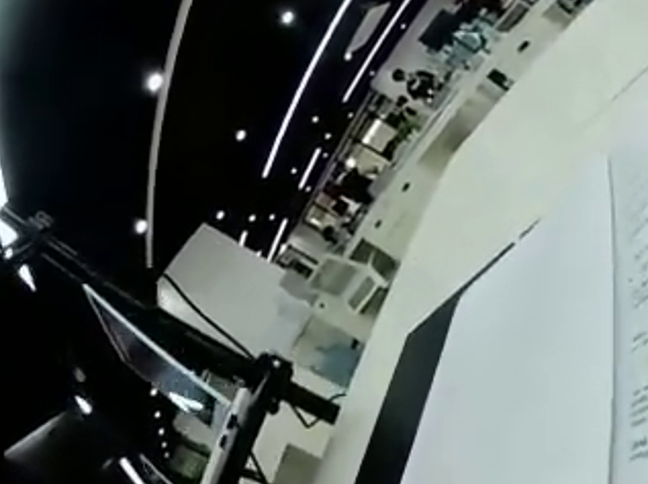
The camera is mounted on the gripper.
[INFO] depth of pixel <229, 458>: 45.2 cm.
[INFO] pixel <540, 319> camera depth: 20.2 cm.
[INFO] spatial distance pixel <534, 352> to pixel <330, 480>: 33.7 cm.
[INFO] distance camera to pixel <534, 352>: 18.8 cm.
